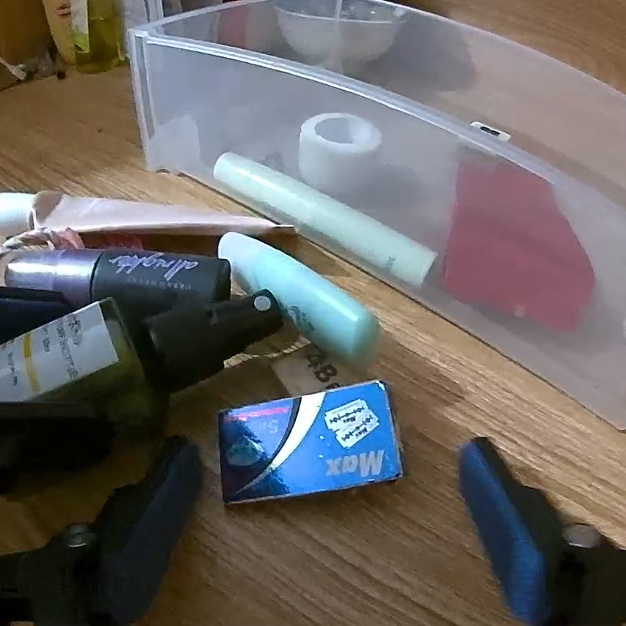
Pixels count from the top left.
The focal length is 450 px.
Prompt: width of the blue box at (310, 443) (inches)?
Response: around 1.1 in

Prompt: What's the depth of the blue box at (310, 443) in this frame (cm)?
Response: around 11.5 cm

